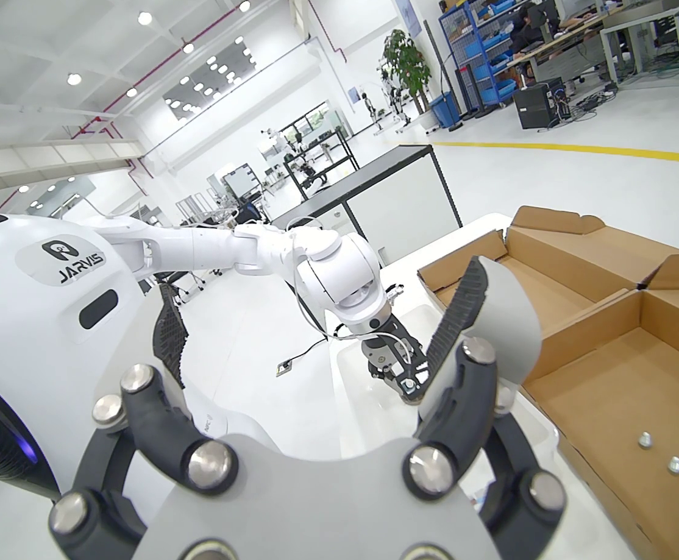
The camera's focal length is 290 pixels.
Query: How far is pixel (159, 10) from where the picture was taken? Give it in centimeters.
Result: 392.8
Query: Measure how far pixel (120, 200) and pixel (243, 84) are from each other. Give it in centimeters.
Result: 345.8
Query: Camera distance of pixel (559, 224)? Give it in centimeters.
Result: 69.3
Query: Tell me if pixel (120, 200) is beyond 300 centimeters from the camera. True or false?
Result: True.
